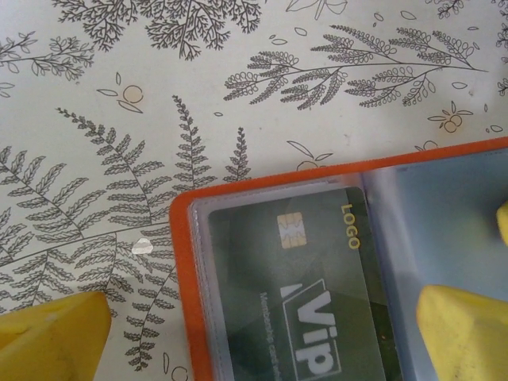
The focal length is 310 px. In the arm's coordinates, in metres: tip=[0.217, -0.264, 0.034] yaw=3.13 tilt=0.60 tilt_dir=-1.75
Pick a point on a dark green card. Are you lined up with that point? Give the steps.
Dark green card: at (304, 301)
Spot straight below the gripper: (259, 297)
Gap right in the image ≈ 0.015 m
Gap up in the image ≈ -0.001 m
Image right, in the arm's axes = (cos(yaw), sin(yaw)) = (cos(3.13), sin(3.13)) = (-1.000, 0.012)
Image up, in the arm's axes = (-sin(yaw), cos(yaw)) = (-0.012, -1.000)
Move = gap right × image right + gap up × image up = 0.015 × (-1.000, 0.012) + (-0.001) × (-0.012, -1.000) = (-0.015, 0.001) m
Goal = tip + move = (0.217, -0.264) + (-0.015, 0.001) = (0.202, -0.263) m
Length of the move = √((-0.015)² + 0.001²) = 0.015 m
Lined up (within 0.02 m)? 0.015 < 0.02, so yes
